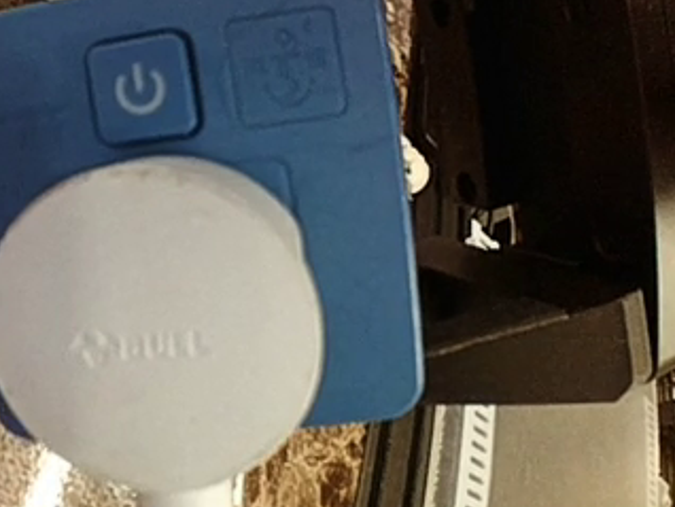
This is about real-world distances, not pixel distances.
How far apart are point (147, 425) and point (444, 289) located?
0.245 feet

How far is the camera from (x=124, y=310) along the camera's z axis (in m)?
0.070

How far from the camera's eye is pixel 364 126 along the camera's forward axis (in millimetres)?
84

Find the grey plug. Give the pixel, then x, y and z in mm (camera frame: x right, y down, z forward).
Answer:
[156,338], at (-18, 9, 70)

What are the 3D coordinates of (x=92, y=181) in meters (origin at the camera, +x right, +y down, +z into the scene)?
(-0.024, -0.007, 0.069)

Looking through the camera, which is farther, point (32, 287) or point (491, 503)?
point (491, 503)

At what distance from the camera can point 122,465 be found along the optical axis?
0.072 meters

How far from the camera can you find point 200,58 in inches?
3.19

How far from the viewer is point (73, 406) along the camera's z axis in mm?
71

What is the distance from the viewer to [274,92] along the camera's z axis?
0.271 ft

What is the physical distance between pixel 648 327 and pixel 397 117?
0.068 meters

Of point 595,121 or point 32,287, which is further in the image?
point 595,121

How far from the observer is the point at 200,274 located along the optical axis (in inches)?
2.76

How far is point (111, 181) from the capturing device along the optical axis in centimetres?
6.9

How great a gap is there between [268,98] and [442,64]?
0.273ft

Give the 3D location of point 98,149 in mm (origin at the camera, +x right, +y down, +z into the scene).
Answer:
(-28, -12, 83)

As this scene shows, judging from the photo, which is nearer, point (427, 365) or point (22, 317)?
point (22, 317)

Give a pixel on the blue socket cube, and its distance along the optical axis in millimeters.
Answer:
(351, 79), 83 millimeters

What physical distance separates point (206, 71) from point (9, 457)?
20.6 centimetres
